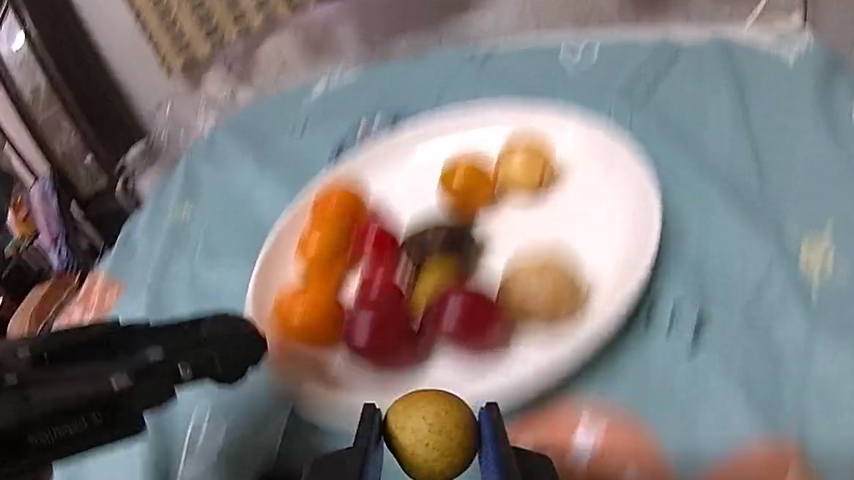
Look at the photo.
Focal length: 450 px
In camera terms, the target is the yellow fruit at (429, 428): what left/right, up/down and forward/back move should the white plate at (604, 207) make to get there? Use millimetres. left: 100 mm, then down: 89 mm, then back: 127 mm
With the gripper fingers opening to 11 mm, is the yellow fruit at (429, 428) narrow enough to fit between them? no
